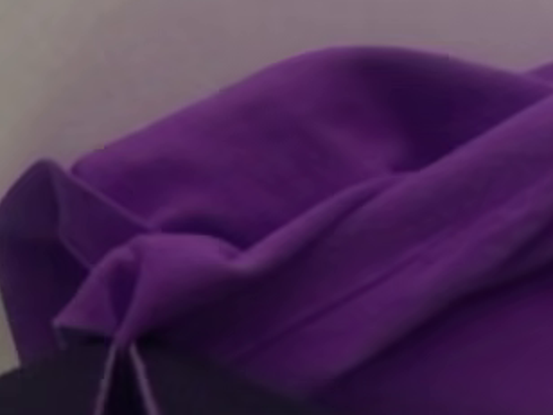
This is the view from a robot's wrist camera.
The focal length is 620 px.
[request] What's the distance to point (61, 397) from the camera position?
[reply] 7 centimeters
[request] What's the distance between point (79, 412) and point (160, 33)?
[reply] 15 centimeters
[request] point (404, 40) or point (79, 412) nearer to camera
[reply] point (79, 412)
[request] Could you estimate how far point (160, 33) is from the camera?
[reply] 19 centimeters
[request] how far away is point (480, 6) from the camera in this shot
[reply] 24 centimeters
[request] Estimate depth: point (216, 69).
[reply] 19 centimeters
